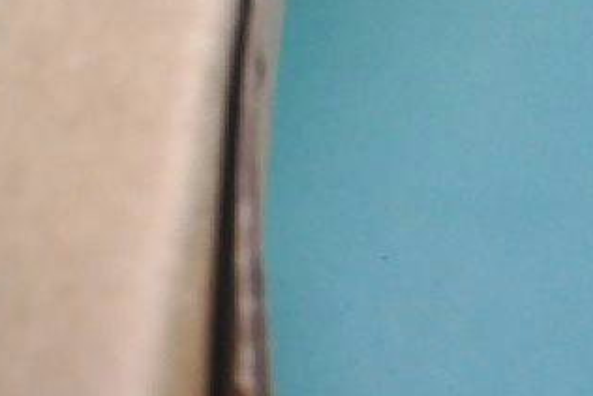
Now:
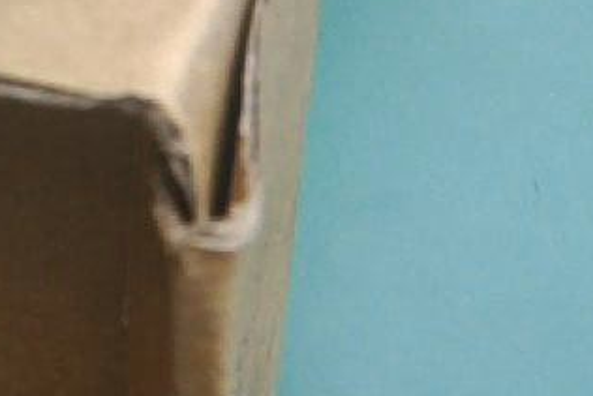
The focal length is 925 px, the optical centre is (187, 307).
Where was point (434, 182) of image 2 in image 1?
[570, 150]
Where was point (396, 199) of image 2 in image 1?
[522, 173]
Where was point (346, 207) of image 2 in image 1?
[456, 184]
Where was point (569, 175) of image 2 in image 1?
out of view
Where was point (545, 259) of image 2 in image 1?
out of view
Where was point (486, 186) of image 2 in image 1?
out of view
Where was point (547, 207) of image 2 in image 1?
out of view
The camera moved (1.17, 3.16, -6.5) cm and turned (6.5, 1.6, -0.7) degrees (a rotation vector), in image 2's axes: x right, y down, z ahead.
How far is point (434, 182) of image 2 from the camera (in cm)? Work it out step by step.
Match in image 1: (570, 150)
Lens distortion: small
Corrected for the turn = (570, 150) rotated by (-6.5, -1.6, 0.7) degrees = (537, 262)
Parallax in x = 537 - 434 = 103 px
Pixels from centre = 537 - 187 = 350 px
Depth = (focal length * move right - pixels from centre * move ahead) / parallax = (925 * 1.17 - 350 * (-6.5)) / 103 = (1082.25 - (-2275)) / 103 = 3357.25 / 103 = 32.6 cm
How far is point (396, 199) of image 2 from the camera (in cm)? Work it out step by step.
Match in image 1: (522, 173)
Lens distortion: small
Corrected for the turn = (522, 173) rotated by (-6.5, -1.6, 0.7) degrees = (491, 283)
Parallax in x = 491 - 396 = 95 px
Pixels from centre = 491 - 187 = 304 px
Depth = (focal length * move right - pixels from centre * move ahead) / parallax = (925 * 1.17 - 304 * (-6.5)) / 95 = (1082.25 - (-1976)) / 95 = 3058.25 / 95 = 32.2 cm
